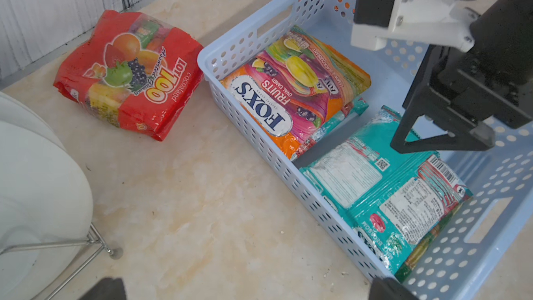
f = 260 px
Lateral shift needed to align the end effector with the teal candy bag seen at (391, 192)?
Looks like 156 mm to the right.

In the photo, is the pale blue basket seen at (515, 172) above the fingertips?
Yes.

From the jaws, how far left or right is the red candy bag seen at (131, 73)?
My estimate is 134 mm to the left.

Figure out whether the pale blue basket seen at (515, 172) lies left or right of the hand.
Right.

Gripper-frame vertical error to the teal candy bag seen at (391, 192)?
For the arm to point straight at the teal candy bag seen at (391, 192), its up/down shift in the end effector's frame is 84 mm down.

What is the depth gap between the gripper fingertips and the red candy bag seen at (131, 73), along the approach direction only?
265 mm more.

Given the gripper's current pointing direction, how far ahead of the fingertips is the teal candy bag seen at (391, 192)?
I'd say 155 mm.

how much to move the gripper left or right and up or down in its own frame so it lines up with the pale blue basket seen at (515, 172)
Move the gripper 298 mm to the right and 74 mm down.

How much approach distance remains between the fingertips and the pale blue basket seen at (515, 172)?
Roughly 175 mm.

